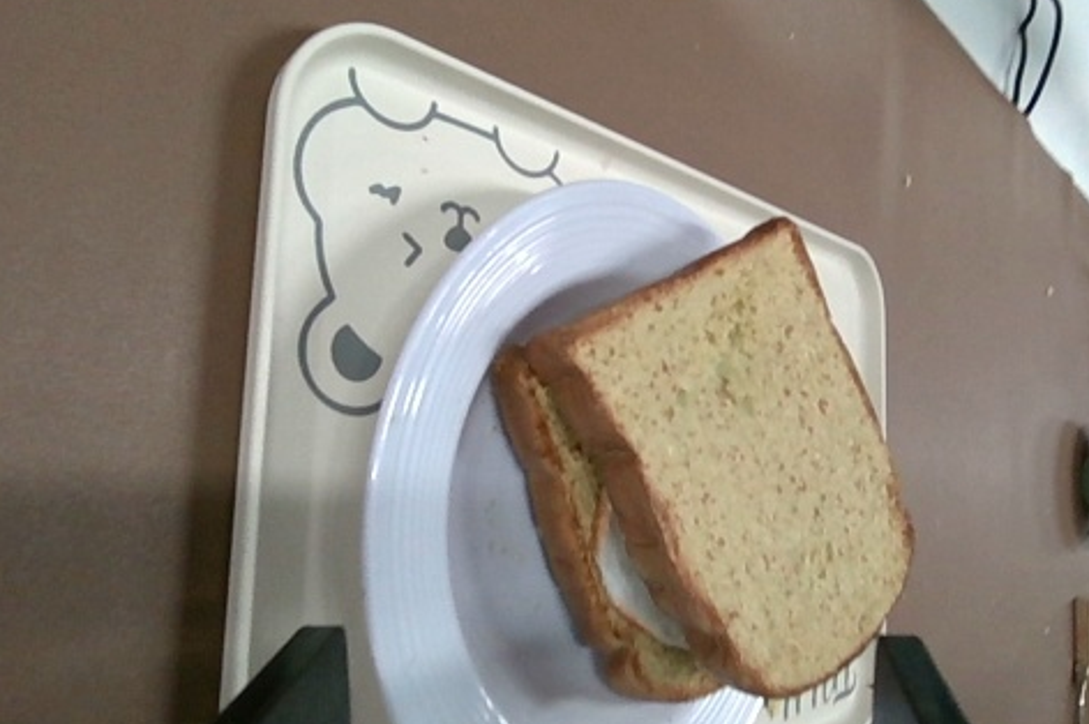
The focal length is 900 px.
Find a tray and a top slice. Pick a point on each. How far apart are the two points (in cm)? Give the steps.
Tray: pixel (381, 125), depth ≈ 27.2 cm
Top slice: pixel (711, 393), depth ≈ 28.5 cm
Offset across the image ≈ 13.0 cm
Depth offset = 28.5 - 27.2 = 1.3 cm
Total distance = sqrt(offset across the image^2 + depth offset^2) = sqrt(13.0^2 + 1.3^2) = 13.1 cm
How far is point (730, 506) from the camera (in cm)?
27.9
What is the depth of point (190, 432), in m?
0.222
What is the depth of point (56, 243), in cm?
20.1
